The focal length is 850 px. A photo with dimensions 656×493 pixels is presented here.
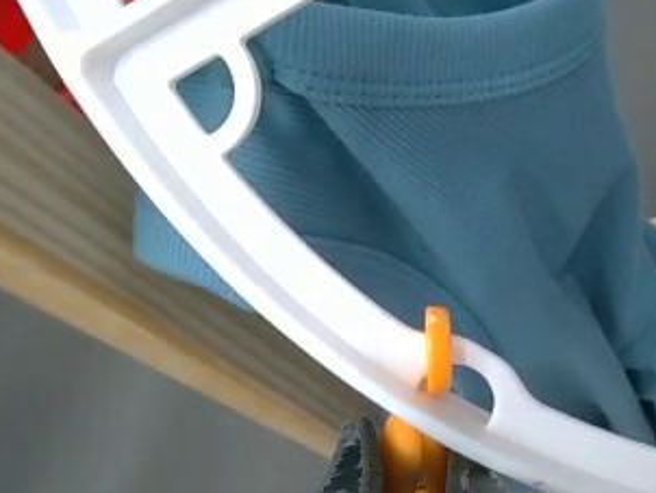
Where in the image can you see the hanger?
(233, 218)

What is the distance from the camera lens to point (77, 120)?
204mm

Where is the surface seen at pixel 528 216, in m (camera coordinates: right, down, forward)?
(0.049, -0.007, 0.206)

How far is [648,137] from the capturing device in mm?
537

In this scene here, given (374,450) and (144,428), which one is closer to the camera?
(374,450)

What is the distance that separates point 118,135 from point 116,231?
0.093 m

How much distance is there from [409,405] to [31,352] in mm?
627

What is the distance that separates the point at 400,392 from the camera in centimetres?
12.2

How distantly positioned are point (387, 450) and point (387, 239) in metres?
0.082

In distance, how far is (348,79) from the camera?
17.0 cm

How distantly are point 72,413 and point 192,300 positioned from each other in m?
0.445

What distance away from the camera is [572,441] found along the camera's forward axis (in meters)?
0.117

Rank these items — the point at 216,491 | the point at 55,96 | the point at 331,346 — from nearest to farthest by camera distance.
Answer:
the point at 331,346
the point at 55,96
the point at 216,491

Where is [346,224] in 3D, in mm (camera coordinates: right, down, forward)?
(5, -5, 196)

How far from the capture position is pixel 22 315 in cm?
71.8

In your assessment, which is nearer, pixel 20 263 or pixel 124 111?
pixel 124 111

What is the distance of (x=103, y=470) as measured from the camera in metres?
0.614

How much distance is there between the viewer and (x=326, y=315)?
12.8 centimetres
